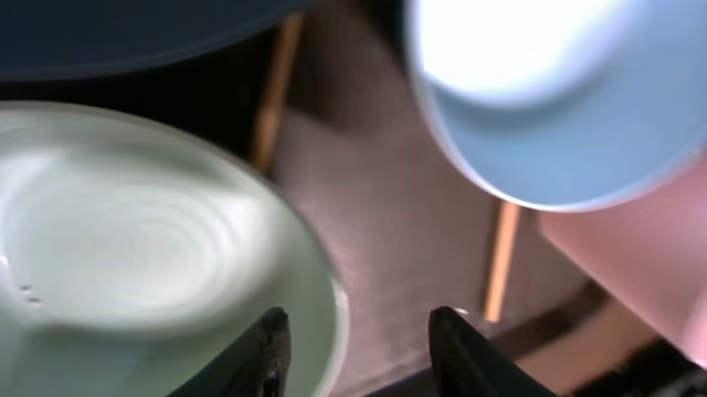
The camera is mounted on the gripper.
1. Give the 3D distance separating point x=590, y=64 and point x=334, y=31. Report lengths in millimetres. A rough figure will do.
Around 104 mm.
2. Tell me the distance from the viewpoint to point x=590, y=64. Report lengths in millimetres. A rough figure will do.
Close to 143 mm.
3. Find which of point x=325, y=351 and point x=594, y=93 lies farther from the camera.
Point x=594, y=93, I'd say.
4. Of the two, point x=274, y=321 and point x=198, y=131, which one is farther back?
Probably point x=198, y=131.
5. How far is point x=189, y=188 from where the picture was taken? Report lengths in millimetres. A rough figure will do.
127 mm.
6. What's the z-distance of point x=334, y=31 from the camera? Report lengths in millimetres. A rough figure will do.
That's 122 mm.
